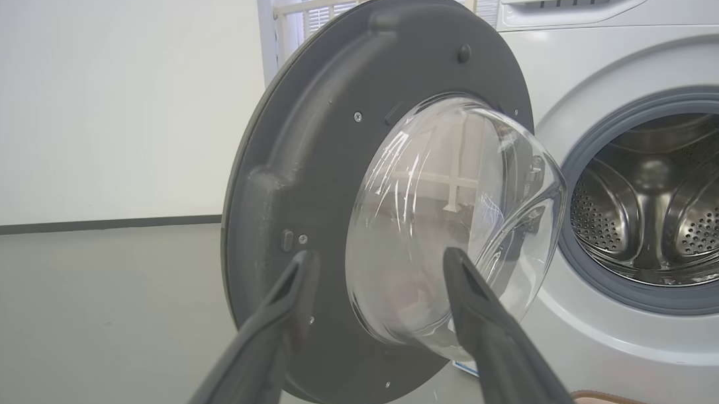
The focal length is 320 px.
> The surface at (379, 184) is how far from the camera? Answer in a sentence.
The distance from the camera to the surface at (379, 184) is 0.284m.
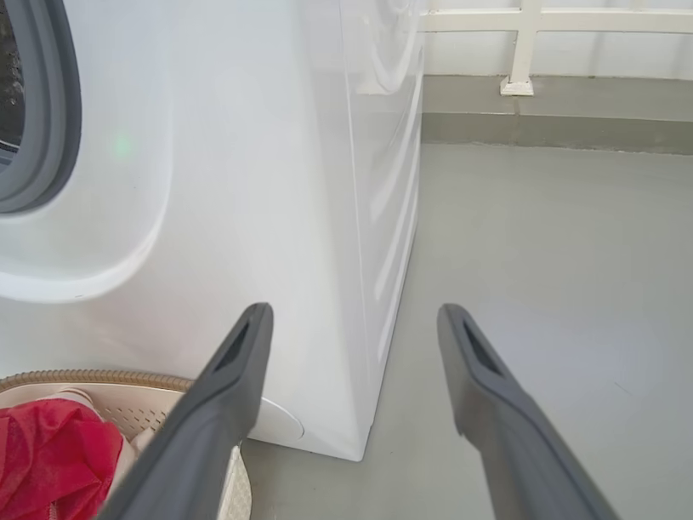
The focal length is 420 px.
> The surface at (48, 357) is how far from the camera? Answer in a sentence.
The distance from the camera to the surface at (48, 357) is 0.451m.
